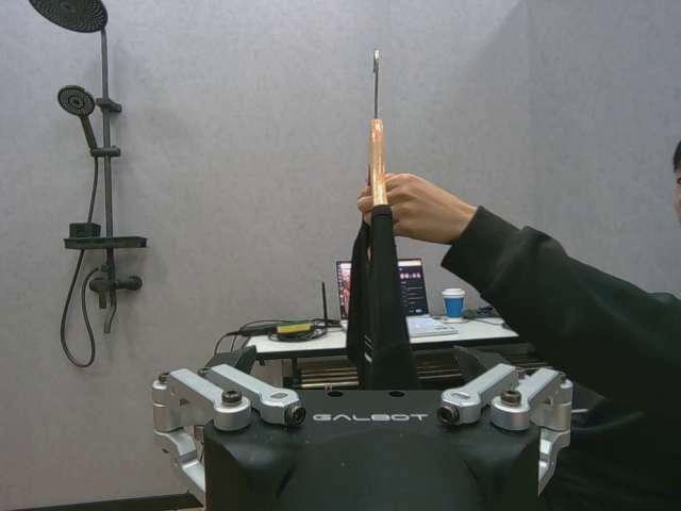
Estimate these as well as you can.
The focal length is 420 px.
By my estimate, the spot at (567, 153) is 1.6 m from the camera.
By my estimate, the spot at (536, 77) is 1.8 m from the camera.
By my estimate, the spot at (398, 88) is 1.8 m from the camera.
By my estimate, the spot at (619, 125) is 1.4 m from the camera.
